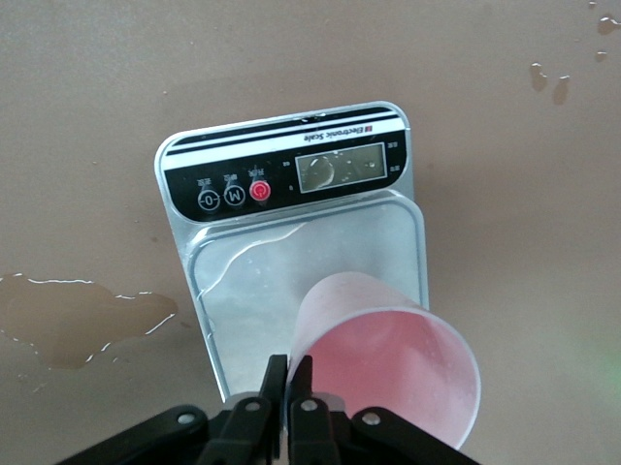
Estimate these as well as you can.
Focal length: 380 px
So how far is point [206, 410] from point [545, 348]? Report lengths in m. 0.304 m
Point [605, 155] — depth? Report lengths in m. 0.294 m
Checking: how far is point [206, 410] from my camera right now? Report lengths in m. 0.280 m
